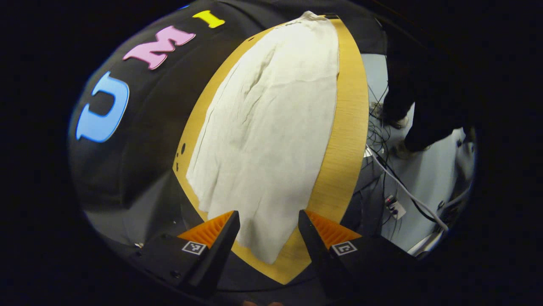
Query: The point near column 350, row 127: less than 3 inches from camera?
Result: no
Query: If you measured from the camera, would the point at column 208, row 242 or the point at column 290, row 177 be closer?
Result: the point at column 208, row 242
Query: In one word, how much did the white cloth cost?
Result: Unknown
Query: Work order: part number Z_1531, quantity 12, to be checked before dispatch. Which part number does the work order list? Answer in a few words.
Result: Part number Z_1531
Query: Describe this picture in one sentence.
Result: A fisheye view shows a two-fingered gripper with orange inserts above a white cloth lying on a light wooden board, with colorful letters on a dark surface to the left and cables on the right.
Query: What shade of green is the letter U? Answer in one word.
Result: Blue
